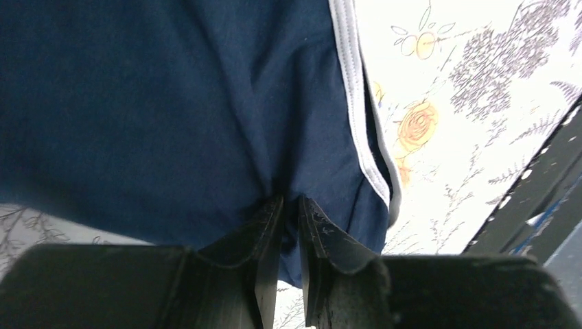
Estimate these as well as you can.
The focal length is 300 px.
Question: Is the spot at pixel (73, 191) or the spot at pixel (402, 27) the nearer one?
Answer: The spot at pixel (73, 191)

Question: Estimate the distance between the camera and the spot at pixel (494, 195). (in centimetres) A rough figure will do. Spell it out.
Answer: Twenty-two centimetres

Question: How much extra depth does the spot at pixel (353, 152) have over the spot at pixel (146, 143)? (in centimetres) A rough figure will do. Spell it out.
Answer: Four centimetres

